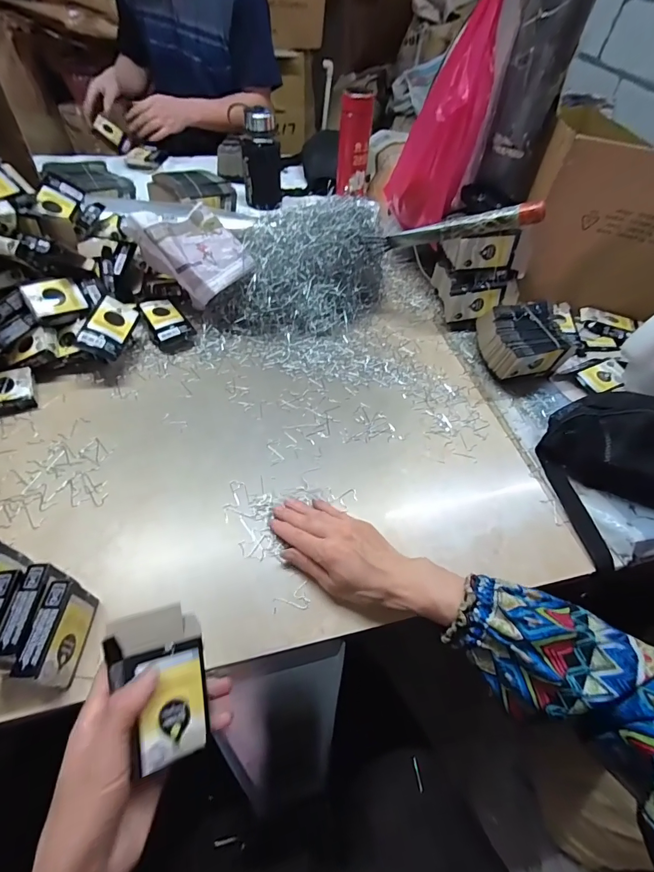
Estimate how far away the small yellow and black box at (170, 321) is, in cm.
61.1
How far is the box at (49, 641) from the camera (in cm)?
33.5
